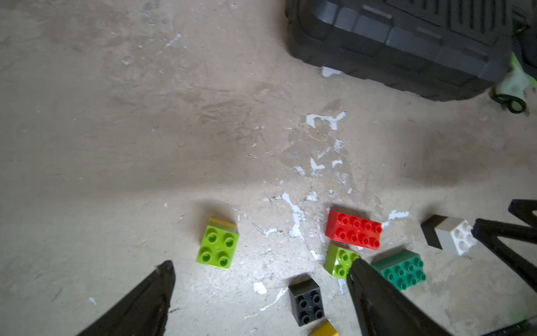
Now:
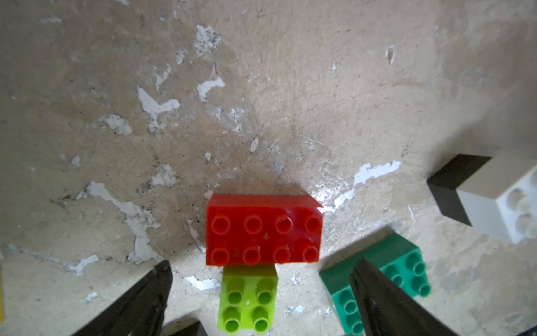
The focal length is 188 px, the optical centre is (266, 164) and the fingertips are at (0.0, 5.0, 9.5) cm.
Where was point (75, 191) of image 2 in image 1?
[277, 195]
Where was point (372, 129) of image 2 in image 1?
[397, 194]
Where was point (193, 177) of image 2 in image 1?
[323, 199]
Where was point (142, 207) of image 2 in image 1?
[300, 209]
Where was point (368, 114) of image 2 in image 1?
[396, 187]
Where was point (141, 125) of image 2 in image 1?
[308, 172]
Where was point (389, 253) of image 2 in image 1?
[405, 256]
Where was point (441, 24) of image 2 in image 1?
[424, 156]
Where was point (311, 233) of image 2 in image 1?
[378, 233]
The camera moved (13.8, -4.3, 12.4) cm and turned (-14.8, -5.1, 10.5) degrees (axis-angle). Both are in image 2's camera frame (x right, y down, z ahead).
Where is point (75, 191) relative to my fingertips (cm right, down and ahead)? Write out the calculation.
In image 1: (277, 195)
Lens distortion: small
Without the rotation = (277, 195) rotated by (14.8, 5.1, -10.5) degrees = (295, 142)
Shift in x = 295 - 75 = 220 px
Pixels from centre = 295 - 266 = 29 px
Depth = (focal length * move right - pixels from centre * move ahead) / shift = (188 * 13.8 - 29 * 12.4) / 220 = (2594.4 - 359.6) / 220 = 2234.8 / 220 = 10.2 cm
Right of the camera = (x - centre x) * depth / focal length = (75 - 266) * 10.2 / 188 = -10.4 cm
Down from the camera = (y - centre y) * depth / focal length = (191 - 164) * 10.2 / 188 = 1.5 cm
Offset = (right, down, depth) - fingertips = (-10.4, 1.5, 10.2) - (0.0, 5.0, 9.5) = (-10.4, -3.5, 0.7) cm
Would the fingertips close on that exact spot? no
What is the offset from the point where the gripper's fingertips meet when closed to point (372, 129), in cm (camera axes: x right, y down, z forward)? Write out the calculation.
In image 1: (397, 194)
Lens distortion: small
Without the rotation = (397, 194) rotated by (14.8, 5.1, -10.5) degrees = (424, 118)
Shift in x = 424 - 372 = 52 px
Pixels from centre = 424 - 266 = 158 px
Depth = (focal length * move right - pixels from centre * move ahead) / shift = (188 * 13.8 - 158 * 12.4) / 52 = (2594.4 - 1959.2) / 52 = 635.2 / 52 = 12.2 cm
Right of the camera = (x - centre x) * depth / focal length = (372 - 266) * 12.2 / 188 = 6.9 cm
Down from the camera = (y - centre y) * depth / focal length = (129 - 164) * 12.2 / 188 = -2.3 cm
Offset = (right, down, depth) - fingertips = (6.9, -2.3, 12.2) - (0.0, 5.0, 9.5) = (6.9, -7.3, 2.7) cm
Would the fingertips close on that exact spot? no
